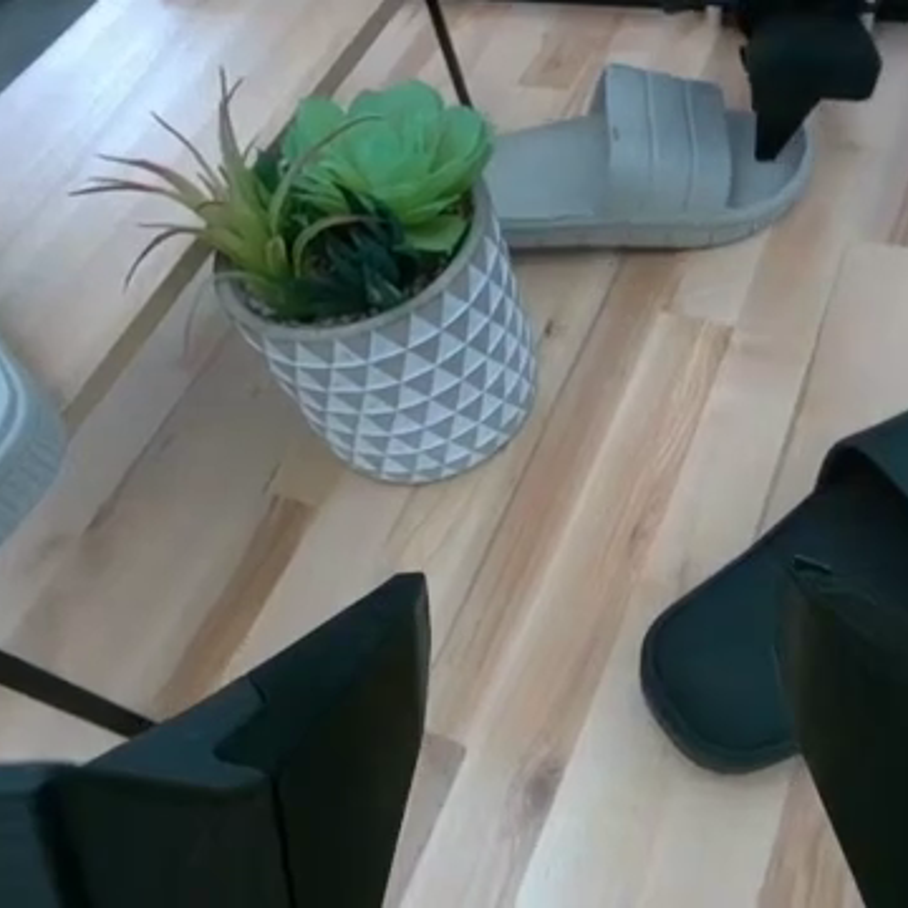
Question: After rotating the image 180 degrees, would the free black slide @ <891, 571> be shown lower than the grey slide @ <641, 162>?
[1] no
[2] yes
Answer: [1] no

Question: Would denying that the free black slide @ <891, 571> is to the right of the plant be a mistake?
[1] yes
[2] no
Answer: [1] yes

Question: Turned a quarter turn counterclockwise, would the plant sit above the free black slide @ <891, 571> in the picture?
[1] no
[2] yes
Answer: [1] no

